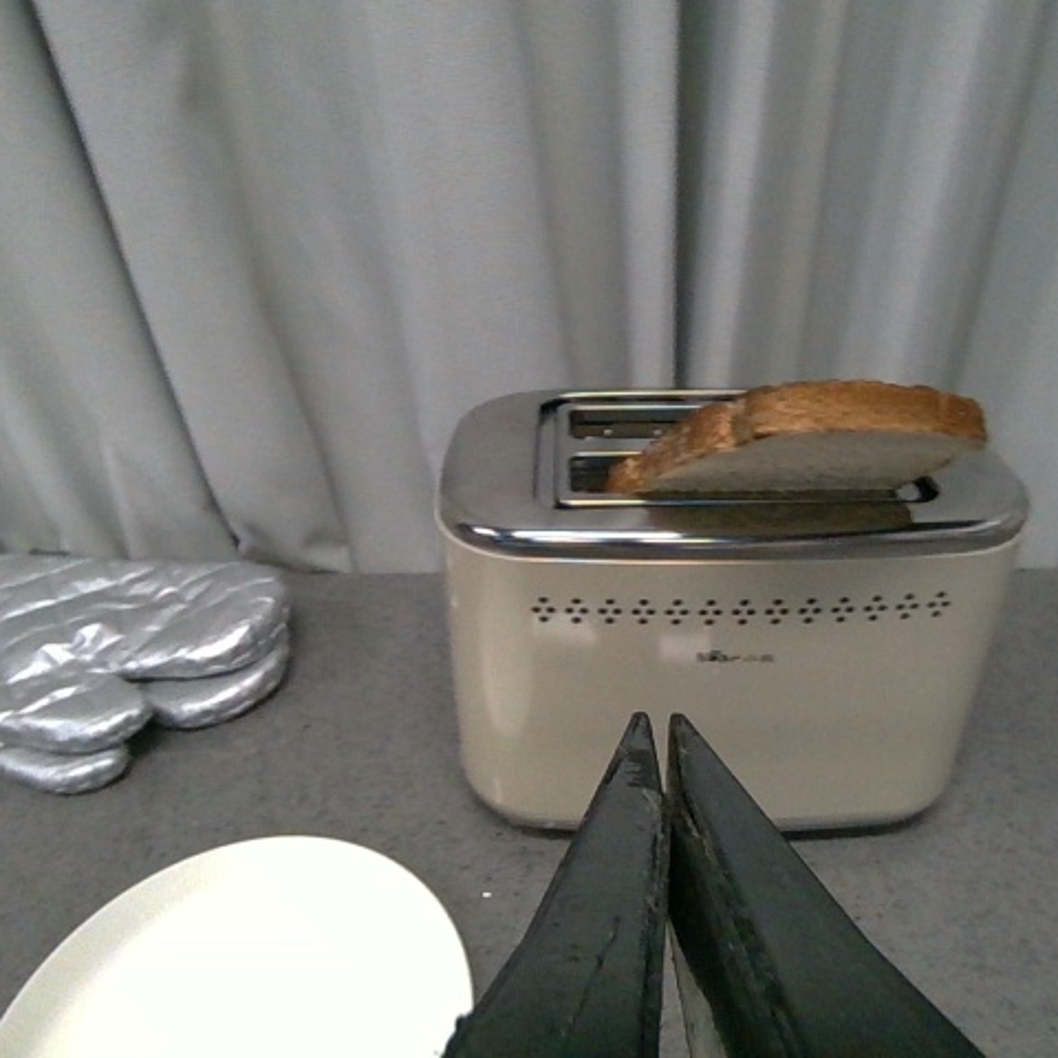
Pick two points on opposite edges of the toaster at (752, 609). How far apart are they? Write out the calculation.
Physical span ≈ 23.3 cm
Edges: (448, 609), (999, 609)
Apparent span = 999 − 448 = 551 px
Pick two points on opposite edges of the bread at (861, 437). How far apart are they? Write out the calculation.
Physical span ≈ 11.0 cm
Edges: (657, 437), (986, 437)
Apparent span = 986 − 657 = 329 px
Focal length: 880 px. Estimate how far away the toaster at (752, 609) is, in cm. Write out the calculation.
Distance from the camera = focal length × physical span ÷ apparent span = 880 × 23.3 ÷ 551 = 37.2 cm
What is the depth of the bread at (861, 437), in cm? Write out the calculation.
Distance from the camera = focal length × physical span ÷ apparent span = 880 × 11.0 ÷ 329 = 29.4 cm
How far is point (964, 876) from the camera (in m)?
0.416
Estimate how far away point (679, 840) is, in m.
0.082
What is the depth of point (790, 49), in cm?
49.5
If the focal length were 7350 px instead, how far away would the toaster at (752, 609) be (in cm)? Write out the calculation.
Distance from the camera = focal length × physical span ÷ apparent span = 7350 × 23.3 ÷ 551 = 310.8 cm
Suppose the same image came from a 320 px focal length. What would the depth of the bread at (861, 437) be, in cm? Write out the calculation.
Distance from the camera = focal length × physical span ÷ apparent span = 320 × 11.0 ÷ 329 = 10.7 cm
